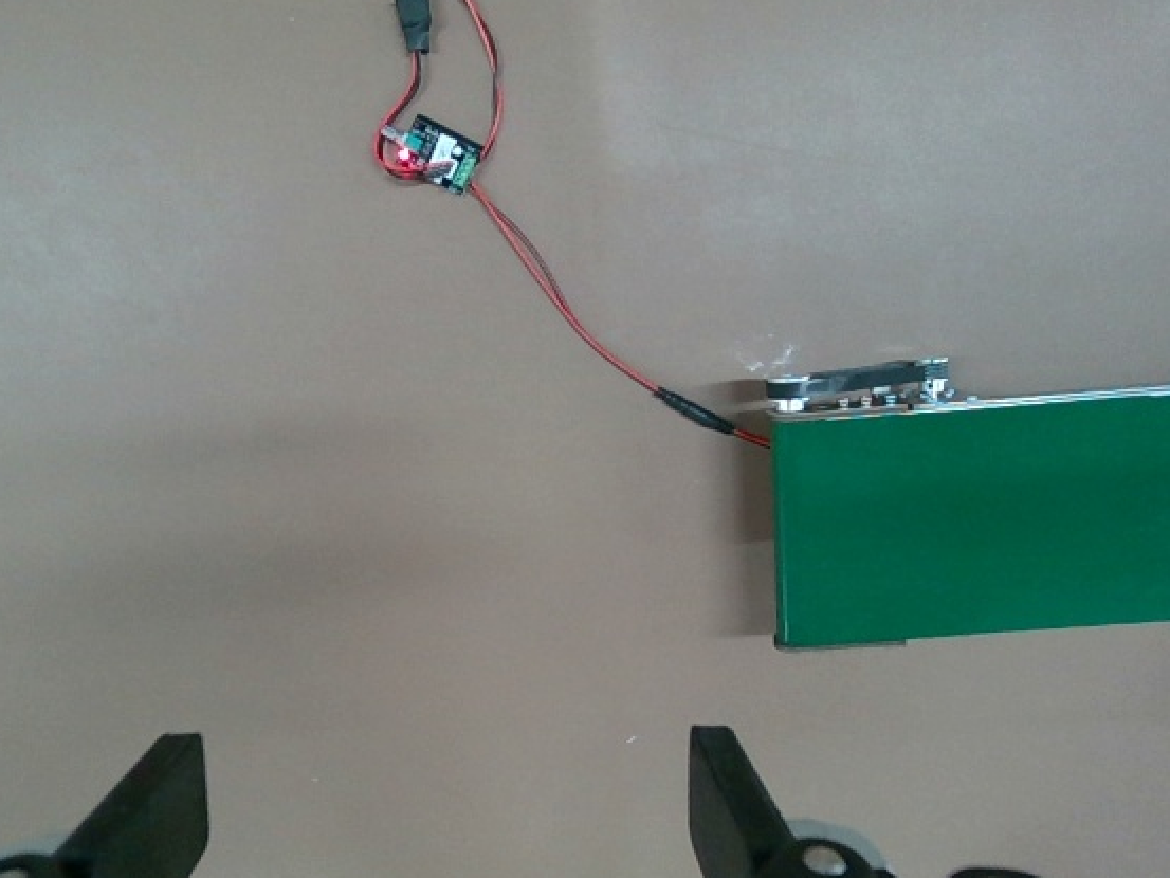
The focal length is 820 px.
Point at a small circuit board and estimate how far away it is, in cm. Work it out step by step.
Pixel: (434, 142)
Endpoints: (404, 137), (472, 171)
Apparent span = √((472 - 404)² + (171 - 137)²) = 76 px
Real span ≈ 5.0 cm
Depth = focal length · real span / apparent span = 820 · 5.0 / 76 = 53.9 cm
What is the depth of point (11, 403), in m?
0.593
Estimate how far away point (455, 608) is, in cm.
60.8
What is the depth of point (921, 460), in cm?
50.1
